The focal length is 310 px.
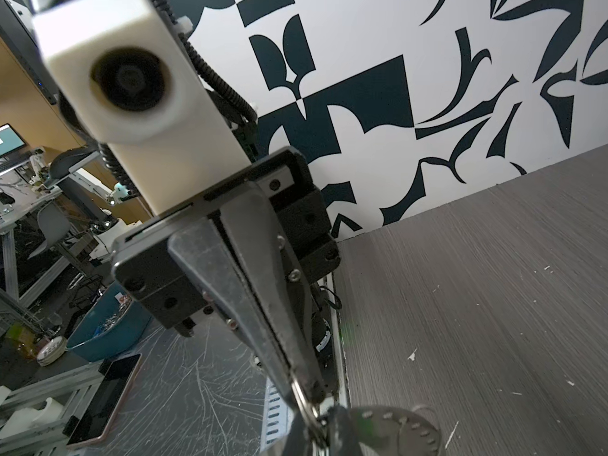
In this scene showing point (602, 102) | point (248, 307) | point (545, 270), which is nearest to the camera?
point (248, 307)

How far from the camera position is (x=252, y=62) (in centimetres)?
60.1

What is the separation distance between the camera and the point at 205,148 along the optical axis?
0.140m

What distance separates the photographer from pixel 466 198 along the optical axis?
2.145 ft

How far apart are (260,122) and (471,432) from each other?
1.967 feet

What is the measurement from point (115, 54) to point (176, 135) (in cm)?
3.9

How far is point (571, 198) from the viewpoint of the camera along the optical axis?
1.751 ft

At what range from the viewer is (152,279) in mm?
142

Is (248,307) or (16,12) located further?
(16,12)

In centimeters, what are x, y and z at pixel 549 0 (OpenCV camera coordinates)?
(44.7, -38.5, 55.3)

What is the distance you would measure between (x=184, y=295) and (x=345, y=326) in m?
0.403

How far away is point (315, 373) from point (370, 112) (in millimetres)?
626

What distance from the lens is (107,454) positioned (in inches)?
19.60

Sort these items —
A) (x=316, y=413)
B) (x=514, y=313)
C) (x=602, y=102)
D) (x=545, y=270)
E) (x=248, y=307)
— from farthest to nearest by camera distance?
(x=602, y=102)
(x=545, y=270)
(x=514, y=313)
(x=248, y=307)
(x=316, y=413)

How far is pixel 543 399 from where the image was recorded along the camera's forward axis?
1.057 ft

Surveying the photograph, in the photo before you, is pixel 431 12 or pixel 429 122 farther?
pixel 429 122

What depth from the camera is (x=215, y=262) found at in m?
0.121

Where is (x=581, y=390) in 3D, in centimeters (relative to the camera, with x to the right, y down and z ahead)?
(30.8, 16.8, 31.4)

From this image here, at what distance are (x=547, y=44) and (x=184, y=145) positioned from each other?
0.753 meters

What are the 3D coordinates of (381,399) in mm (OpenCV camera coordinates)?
(104, 215, 392)

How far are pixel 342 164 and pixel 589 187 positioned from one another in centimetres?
47.1

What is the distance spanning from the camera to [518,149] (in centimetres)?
68.0

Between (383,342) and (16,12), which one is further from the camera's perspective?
(16,12)
